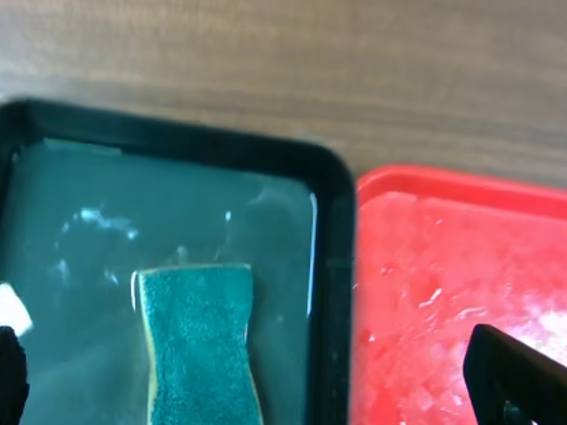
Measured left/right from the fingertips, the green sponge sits two centimetres to the left.
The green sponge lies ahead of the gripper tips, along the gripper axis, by eight centimetres.
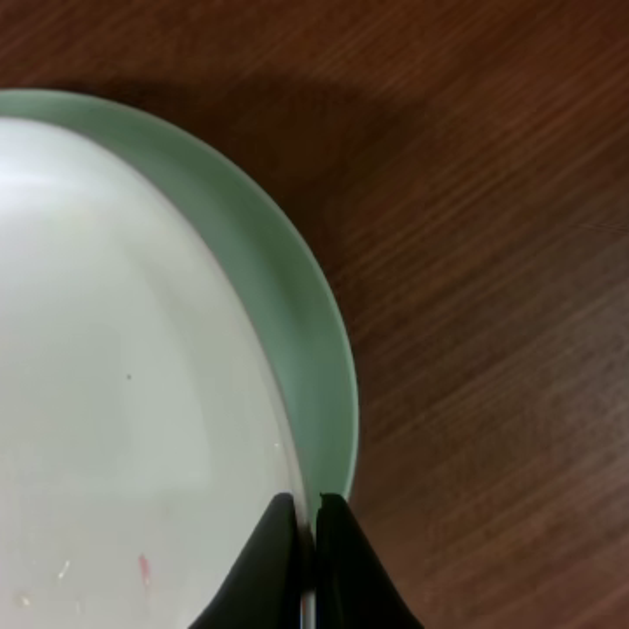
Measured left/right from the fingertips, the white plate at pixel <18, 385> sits seven centimetres to the left.
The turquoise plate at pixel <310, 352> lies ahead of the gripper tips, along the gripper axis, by eight centimetres.
